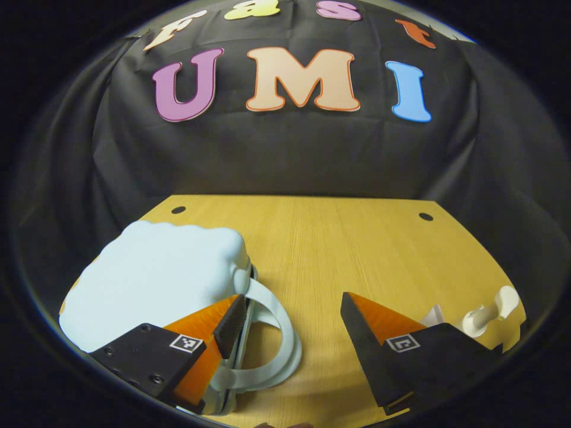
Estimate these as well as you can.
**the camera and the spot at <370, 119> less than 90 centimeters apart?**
Yes.

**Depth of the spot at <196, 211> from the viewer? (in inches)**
22.2 inches.

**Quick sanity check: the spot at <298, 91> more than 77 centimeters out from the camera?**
No.

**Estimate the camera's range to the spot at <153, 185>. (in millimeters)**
660 millimeters.

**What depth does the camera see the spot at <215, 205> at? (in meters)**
0.596 meters.

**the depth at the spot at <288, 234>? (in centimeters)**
44.4 centimeters.

